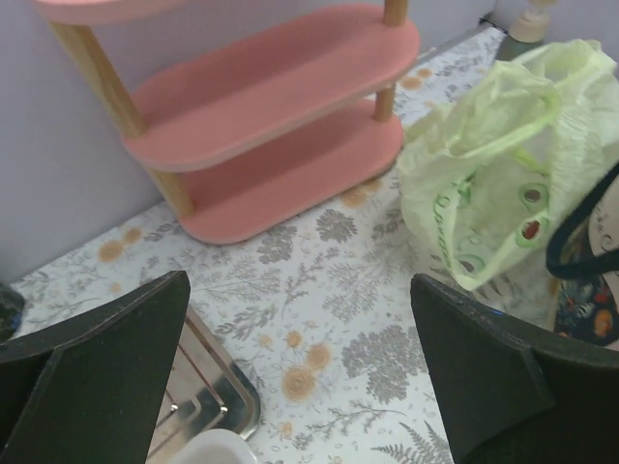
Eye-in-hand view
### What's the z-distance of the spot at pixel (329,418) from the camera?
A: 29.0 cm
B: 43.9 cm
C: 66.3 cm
B

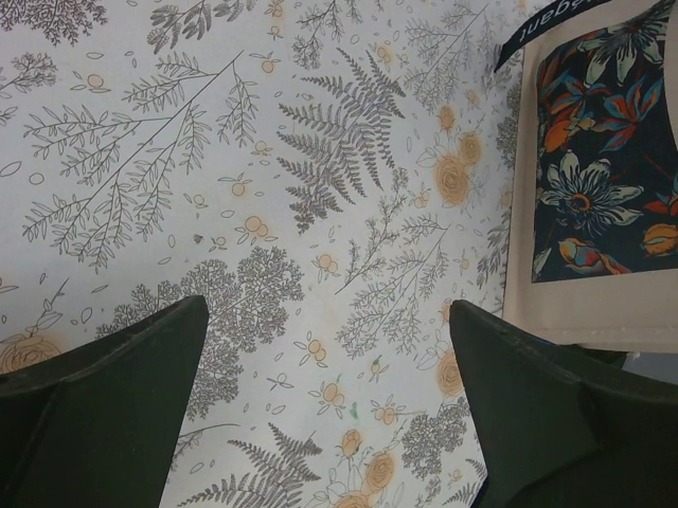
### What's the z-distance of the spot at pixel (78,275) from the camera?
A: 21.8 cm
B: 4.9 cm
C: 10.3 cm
A

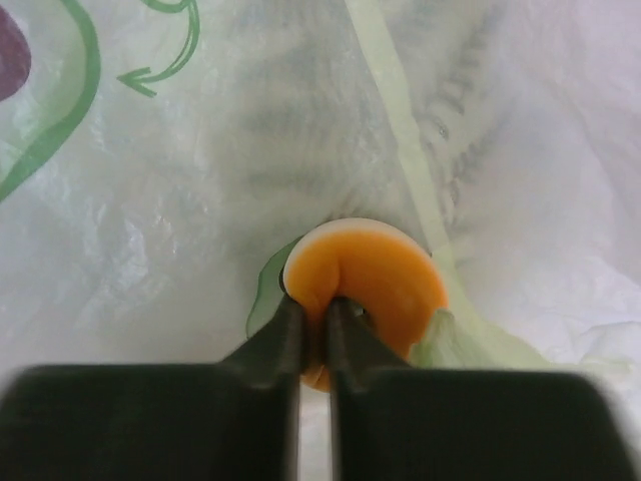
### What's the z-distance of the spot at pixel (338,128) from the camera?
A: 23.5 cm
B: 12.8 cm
B

